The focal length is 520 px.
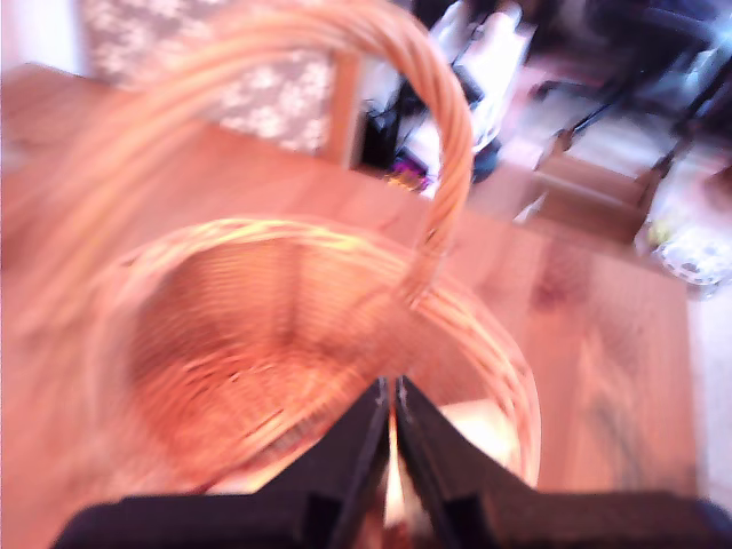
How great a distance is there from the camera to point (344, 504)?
0.250 feet

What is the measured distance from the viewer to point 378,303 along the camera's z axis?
11.55 inches

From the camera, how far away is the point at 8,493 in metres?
0.280

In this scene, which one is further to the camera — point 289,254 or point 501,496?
point 289,254

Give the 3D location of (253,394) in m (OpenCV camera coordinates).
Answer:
(-0.076, 0.072, 0.328)

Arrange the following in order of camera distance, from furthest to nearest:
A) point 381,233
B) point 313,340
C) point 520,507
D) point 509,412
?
point 381,233, point 313,340, point 509,412, point 520,507

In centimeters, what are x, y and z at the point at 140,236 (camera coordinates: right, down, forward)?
(-19.0, -3.6, 42.2)

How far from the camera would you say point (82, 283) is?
38.3 centimetres

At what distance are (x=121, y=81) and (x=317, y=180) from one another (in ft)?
0.875

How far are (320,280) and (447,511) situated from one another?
236mm

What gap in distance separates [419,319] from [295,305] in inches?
3.36

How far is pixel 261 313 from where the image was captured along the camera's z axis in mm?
323

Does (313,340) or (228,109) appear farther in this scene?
(228,109)

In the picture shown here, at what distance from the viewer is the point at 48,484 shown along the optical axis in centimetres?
28.6

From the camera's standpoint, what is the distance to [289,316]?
326 mm

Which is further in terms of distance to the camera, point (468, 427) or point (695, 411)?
point (695, 411)

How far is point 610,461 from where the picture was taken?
343 mm

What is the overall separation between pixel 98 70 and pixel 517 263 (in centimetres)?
50.2

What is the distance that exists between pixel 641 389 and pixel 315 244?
0.892ft

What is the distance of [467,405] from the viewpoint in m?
0.240

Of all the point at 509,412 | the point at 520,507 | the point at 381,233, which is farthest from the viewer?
the point at 381,233

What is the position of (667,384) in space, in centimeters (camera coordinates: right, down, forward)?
(22.2, 7.9, 39.4)

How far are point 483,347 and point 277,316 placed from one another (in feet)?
0.454
